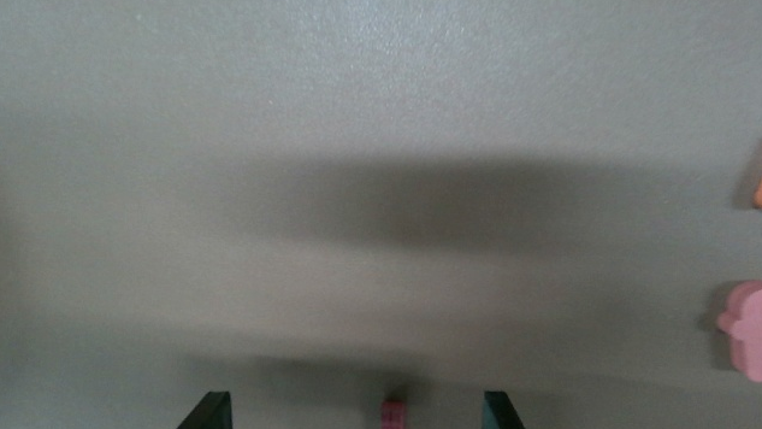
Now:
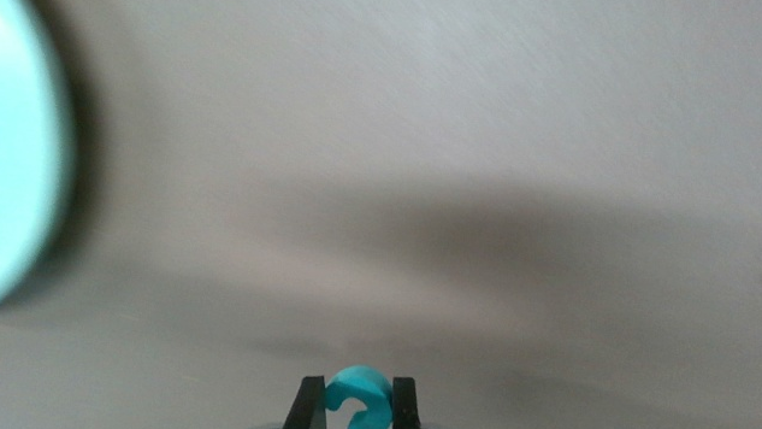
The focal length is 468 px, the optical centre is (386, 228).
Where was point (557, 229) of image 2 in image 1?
[471, 298]
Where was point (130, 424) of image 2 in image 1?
out of view
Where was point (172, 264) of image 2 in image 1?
[62, 381]
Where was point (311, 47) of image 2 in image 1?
[168, 132]
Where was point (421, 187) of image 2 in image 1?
[316, 270]
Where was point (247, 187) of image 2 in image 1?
[128, 290]
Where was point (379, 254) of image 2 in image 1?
[284, 346]
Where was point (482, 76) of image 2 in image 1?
[361, 144]
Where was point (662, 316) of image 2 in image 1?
[597, 376]
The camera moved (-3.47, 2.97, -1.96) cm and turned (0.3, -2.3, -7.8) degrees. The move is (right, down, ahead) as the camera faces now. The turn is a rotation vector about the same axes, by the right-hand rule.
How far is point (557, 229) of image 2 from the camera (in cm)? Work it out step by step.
Match in image 1: (471, 298)
Lens distortion: small
Without the rotation = (471, 298) rotated by (-0.3, 2.3, 7.8) degrees = (480, 313)
Disparity in y = 313 - 229 = 84 px
Pixels from centre = 313 - 228 = 85 px
Depth = (focal length * move down - pixels from centre * move ahead) / disparity = (468 * 2.97 - 85 * (-1.96)) / 84 = (1389.96 - (-166.6)) / 84 = 1556.56 / 84 = 18.5 cm
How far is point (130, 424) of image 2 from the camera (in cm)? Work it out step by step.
Match in image 1: out of view, so can't triangulate
Depth by eye ~ 24.3 cm
